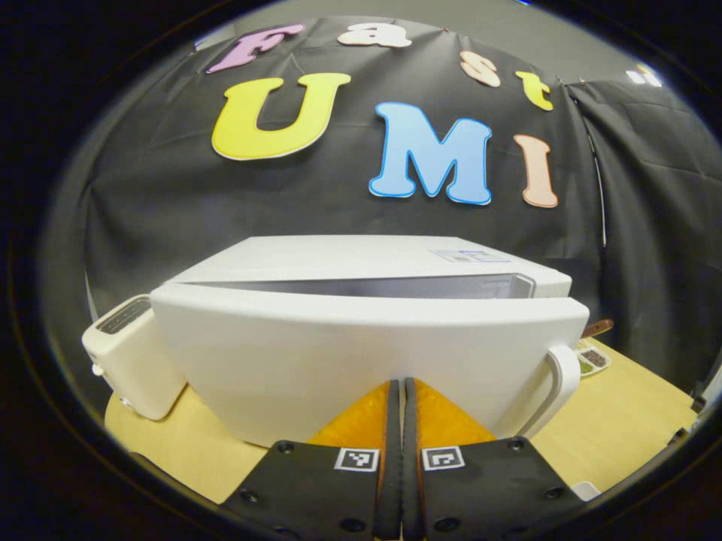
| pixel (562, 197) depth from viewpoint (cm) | 63 |
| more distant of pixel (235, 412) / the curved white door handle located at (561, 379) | pixel (235, 412) |
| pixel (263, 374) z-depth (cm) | 14 |
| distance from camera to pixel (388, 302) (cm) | 14 |
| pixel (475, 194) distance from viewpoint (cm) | 59 |
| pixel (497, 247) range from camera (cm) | 63 |
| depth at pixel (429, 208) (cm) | 59 |
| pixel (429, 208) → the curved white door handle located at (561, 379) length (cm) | 56 |
